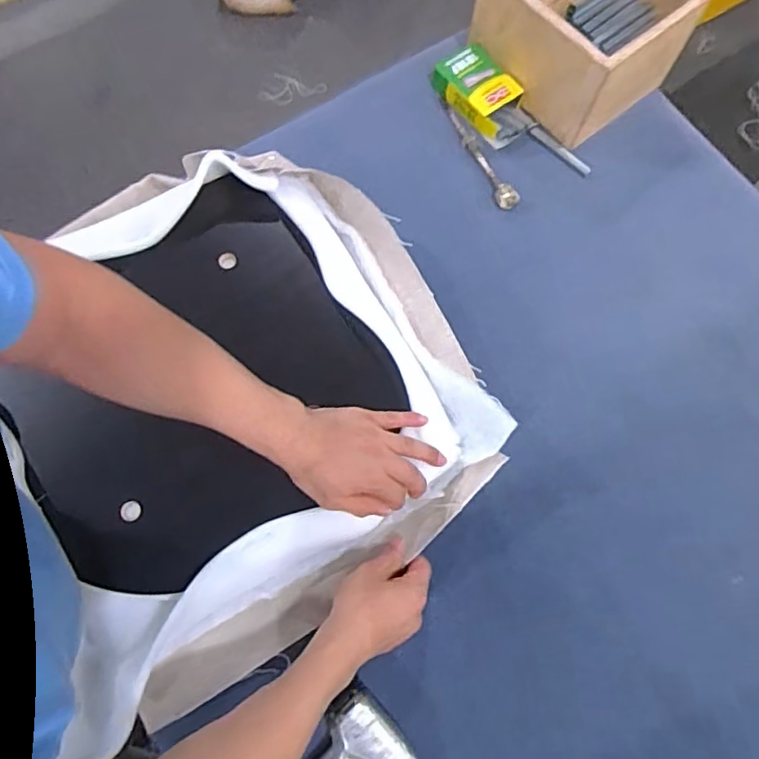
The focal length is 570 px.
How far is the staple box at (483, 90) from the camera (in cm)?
80.9
